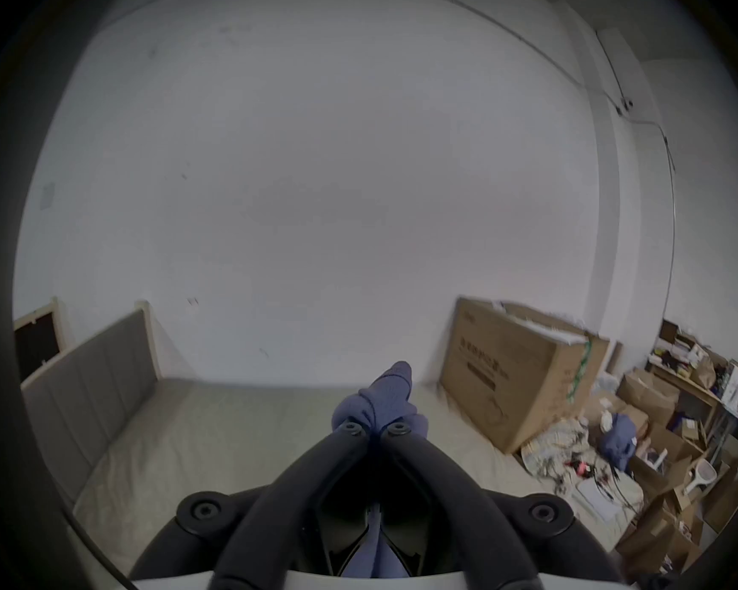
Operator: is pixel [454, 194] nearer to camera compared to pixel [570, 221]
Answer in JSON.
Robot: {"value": true}
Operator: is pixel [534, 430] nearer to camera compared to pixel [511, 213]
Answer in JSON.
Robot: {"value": true}
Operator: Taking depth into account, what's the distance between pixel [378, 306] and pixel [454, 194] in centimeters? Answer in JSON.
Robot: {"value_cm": 64.1}
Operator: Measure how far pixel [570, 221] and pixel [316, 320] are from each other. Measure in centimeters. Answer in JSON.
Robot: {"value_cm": 176.9}
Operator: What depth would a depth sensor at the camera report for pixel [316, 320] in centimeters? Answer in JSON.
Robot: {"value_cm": 102.1}
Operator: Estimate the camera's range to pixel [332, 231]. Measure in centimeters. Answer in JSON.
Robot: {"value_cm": 95.3}
